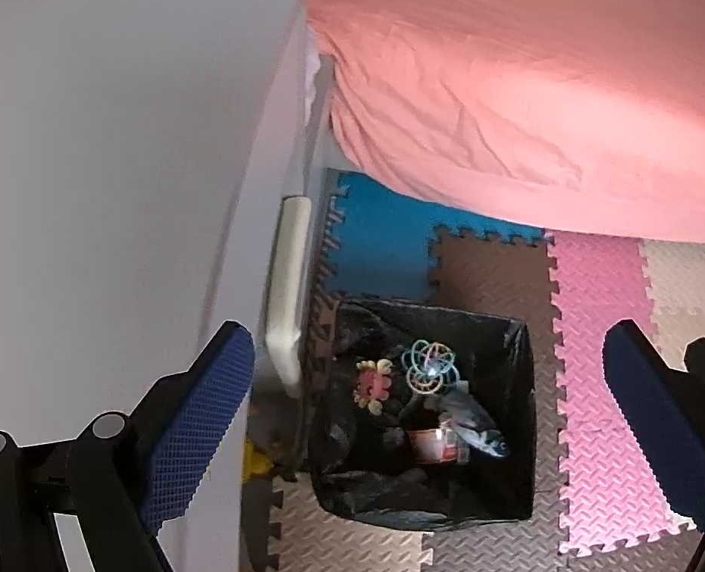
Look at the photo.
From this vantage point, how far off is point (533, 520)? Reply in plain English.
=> Measured from the camera, point (533, 520) is 81.7 centimeters away.
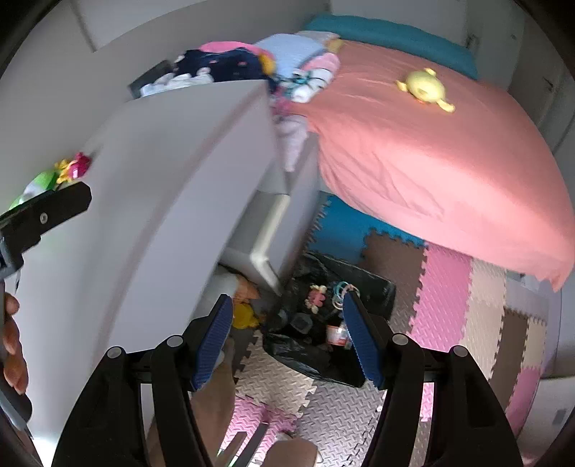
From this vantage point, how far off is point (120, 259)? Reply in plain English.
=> Measured from the camera, point (120, 259) is 17.7 centimeters away.
